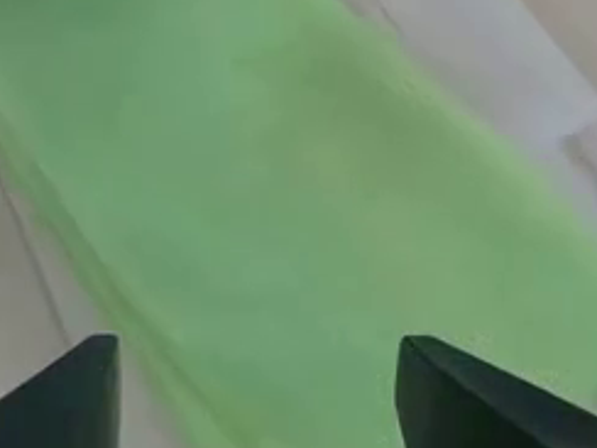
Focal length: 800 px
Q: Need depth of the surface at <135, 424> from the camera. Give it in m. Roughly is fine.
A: Close to 0.30m.
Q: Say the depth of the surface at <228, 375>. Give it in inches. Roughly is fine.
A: Depth: 12in.
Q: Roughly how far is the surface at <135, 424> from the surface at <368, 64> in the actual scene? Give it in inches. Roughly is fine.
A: Looks like 7in.
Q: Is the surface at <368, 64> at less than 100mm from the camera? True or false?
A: false
